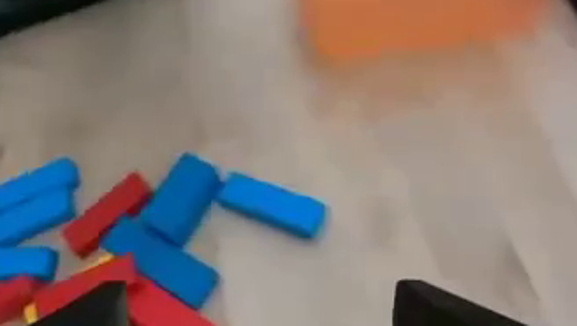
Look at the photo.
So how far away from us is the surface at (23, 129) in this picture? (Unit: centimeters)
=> Its depth is about 50 cm.
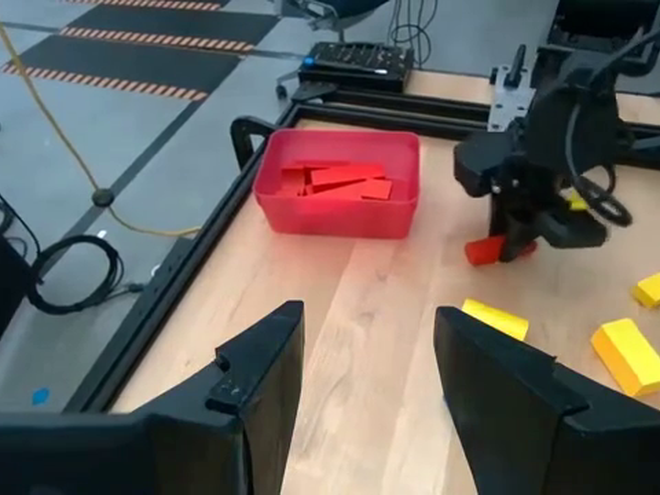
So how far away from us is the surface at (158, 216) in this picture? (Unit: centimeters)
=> Its depth is about 183 cm.
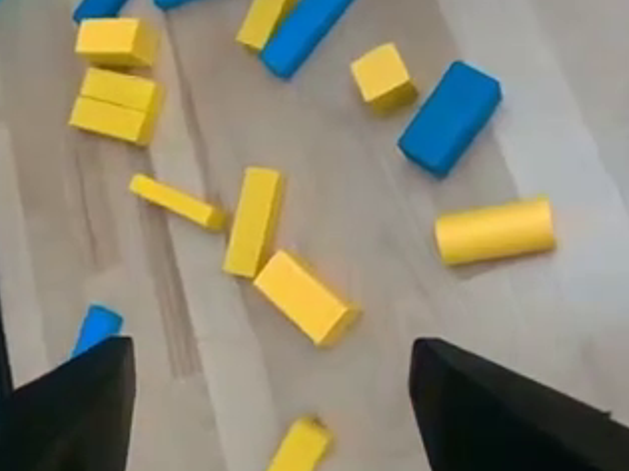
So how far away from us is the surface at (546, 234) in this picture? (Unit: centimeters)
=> Its depth is about 37 cm.
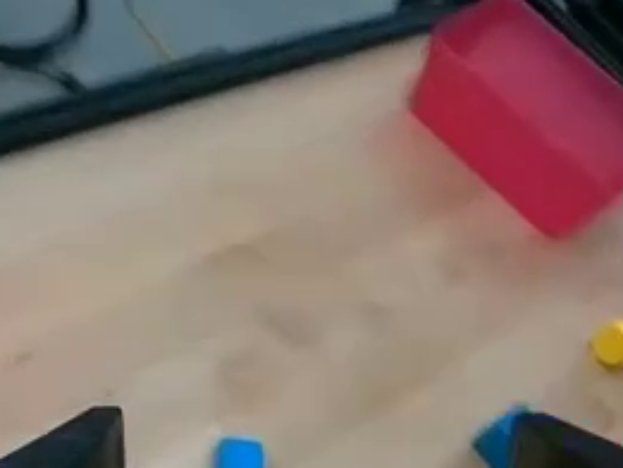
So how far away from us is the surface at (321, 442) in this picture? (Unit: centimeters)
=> Its depth is about 43 cm.
